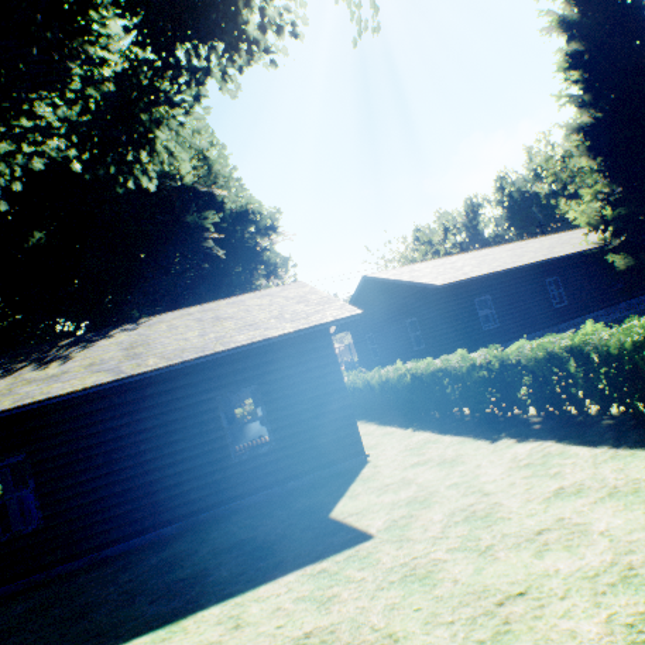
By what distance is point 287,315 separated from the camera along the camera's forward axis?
1184cm

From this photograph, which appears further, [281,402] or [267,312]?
[267,312]

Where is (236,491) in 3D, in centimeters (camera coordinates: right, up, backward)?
(-198, -397, -1079)

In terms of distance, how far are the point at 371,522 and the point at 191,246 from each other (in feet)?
61.4

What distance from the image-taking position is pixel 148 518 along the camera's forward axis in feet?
34.2

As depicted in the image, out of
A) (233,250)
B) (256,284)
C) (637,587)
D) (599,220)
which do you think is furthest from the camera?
(256,284)

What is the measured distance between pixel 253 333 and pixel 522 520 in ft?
22.6

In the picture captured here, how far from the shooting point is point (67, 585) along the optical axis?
9269 mm

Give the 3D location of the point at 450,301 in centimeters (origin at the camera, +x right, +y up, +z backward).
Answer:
(607, 98, -2078)

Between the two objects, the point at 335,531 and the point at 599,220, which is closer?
the point at 335,531

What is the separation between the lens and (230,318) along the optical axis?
1299 cm

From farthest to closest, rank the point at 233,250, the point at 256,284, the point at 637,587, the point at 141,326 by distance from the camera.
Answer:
1. the point at 256,284
2. the point at 233,250
3. the point at 141,326
4. the point at 637,587

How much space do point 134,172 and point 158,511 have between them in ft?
25.1

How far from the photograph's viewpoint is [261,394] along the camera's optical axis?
36.7ft

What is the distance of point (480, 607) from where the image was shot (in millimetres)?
4338

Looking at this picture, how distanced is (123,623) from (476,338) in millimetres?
17783

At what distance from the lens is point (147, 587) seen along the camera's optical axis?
7.74 metres

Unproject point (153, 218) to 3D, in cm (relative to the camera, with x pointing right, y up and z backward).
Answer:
(-908, 564, -2519)

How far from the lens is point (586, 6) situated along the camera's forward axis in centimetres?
2193

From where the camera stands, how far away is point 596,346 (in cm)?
818

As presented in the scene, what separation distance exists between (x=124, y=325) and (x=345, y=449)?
8739 mm

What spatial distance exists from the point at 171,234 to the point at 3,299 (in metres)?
12.6

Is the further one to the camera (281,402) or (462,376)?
(462,376)
